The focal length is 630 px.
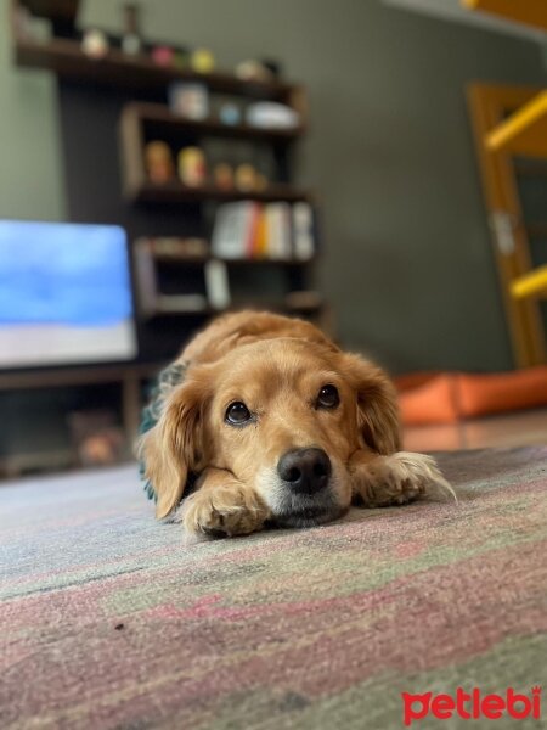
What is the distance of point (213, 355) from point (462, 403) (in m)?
2.12

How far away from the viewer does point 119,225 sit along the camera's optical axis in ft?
13.6

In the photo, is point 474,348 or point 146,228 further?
point 474,348

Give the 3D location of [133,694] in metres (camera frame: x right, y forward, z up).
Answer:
(-0.10, 0.47, -0.24)

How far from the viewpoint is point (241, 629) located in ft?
1.86

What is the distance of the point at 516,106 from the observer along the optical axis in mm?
5941

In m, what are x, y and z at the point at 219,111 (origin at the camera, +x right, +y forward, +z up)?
(-0.40, 4.60, 1.87)

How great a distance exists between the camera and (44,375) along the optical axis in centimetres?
362

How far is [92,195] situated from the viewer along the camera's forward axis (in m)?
4.16

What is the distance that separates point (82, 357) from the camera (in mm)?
3840

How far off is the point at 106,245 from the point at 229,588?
3578mm

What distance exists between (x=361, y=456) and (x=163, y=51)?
3.92m

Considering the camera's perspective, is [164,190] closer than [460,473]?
No

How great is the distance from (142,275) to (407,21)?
11.9ft

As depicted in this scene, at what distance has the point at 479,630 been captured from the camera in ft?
1.63

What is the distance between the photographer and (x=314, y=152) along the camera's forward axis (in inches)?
200

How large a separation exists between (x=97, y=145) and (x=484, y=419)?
9.91ft

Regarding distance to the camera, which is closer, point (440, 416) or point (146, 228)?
point (440, 416)

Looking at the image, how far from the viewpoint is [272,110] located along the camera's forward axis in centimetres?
449

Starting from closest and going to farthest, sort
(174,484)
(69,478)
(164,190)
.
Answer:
(174,484)
(69,478)
(164,190)

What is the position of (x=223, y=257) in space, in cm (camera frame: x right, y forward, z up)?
(-33, 414, 71)

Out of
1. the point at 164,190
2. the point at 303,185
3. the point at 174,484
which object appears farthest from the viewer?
the point at 303,185

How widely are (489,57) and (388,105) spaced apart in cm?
143
